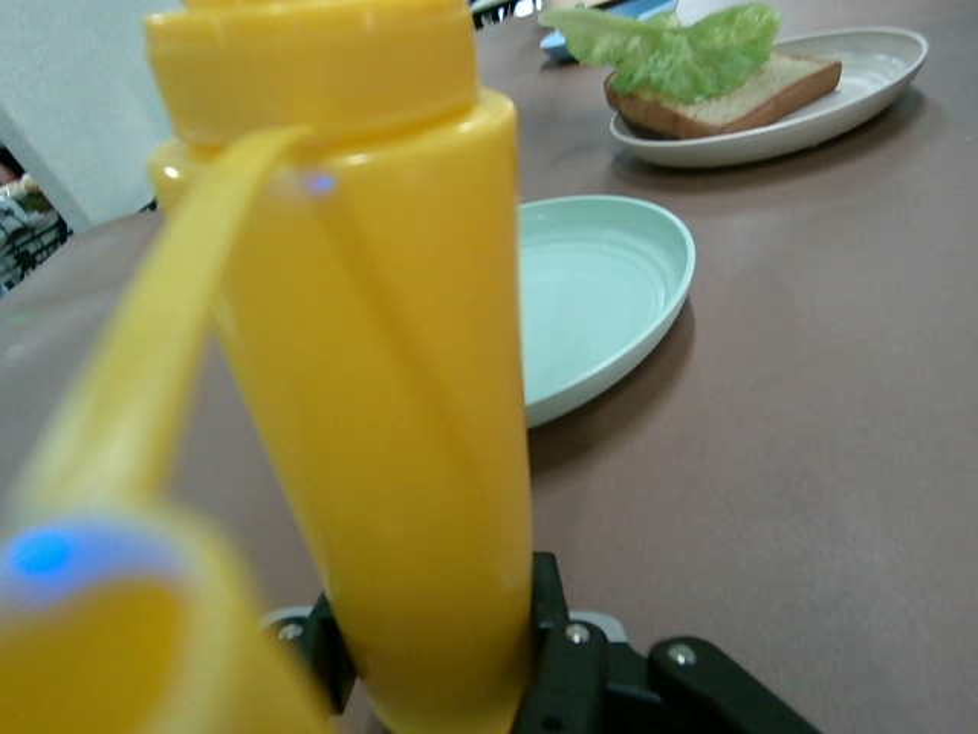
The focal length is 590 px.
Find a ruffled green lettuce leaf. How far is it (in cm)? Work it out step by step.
Position in the image: (697, 61)
Opposite edges: (574, 57), (768, 52)
Apparent span = √((768 − 574)² + (57 − 52)²) = 194 px
Real span ≈ 14.2 cm
Depth = focal length × real span ÷ apparent span = 590 × 14.2 ÷ 194 = 43.2 cm
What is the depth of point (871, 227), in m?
0.270
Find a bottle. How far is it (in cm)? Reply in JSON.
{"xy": [369, 306], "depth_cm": 6.6}
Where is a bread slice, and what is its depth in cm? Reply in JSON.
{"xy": [789, 83], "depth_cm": 38.7}
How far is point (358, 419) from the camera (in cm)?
7.4
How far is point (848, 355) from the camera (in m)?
0.212
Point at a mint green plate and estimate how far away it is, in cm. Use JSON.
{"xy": [605, 260], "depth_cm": 31.3}
